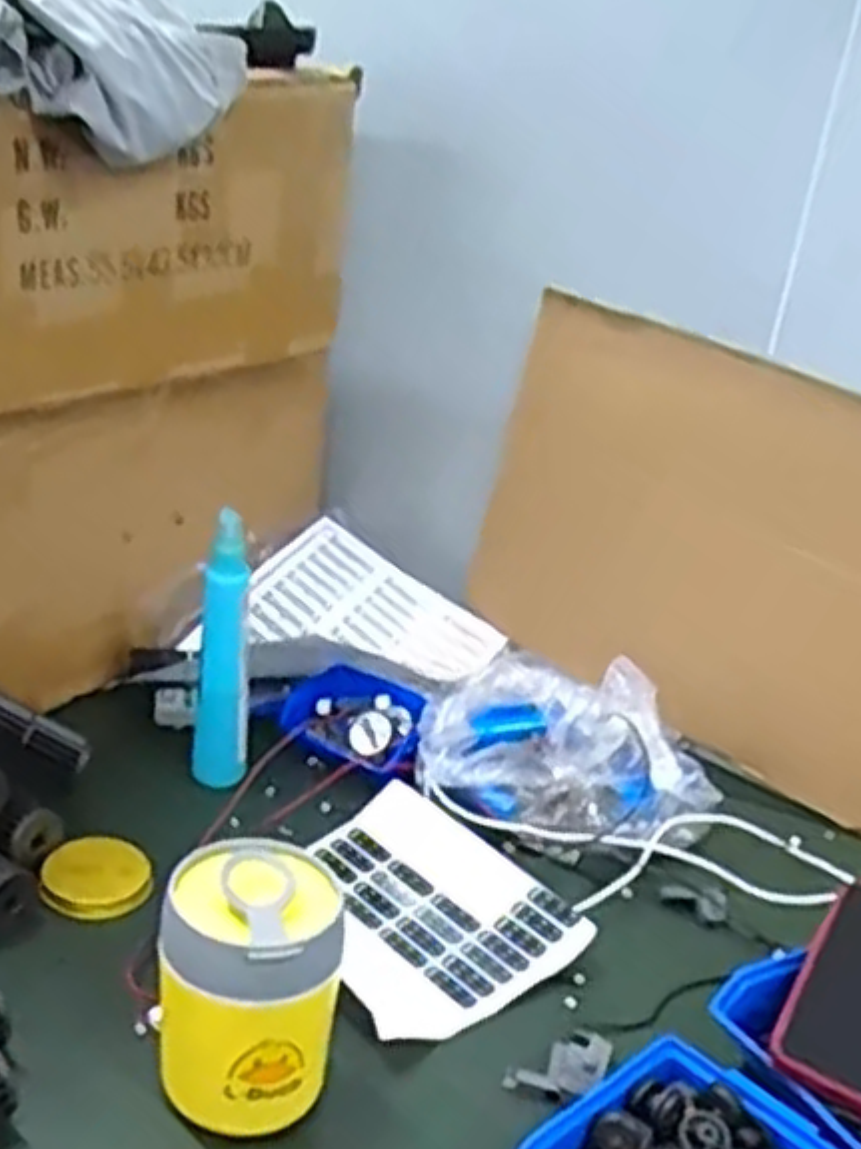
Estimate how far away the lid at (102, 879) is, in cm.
82.6
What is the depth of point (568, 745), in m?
0.856
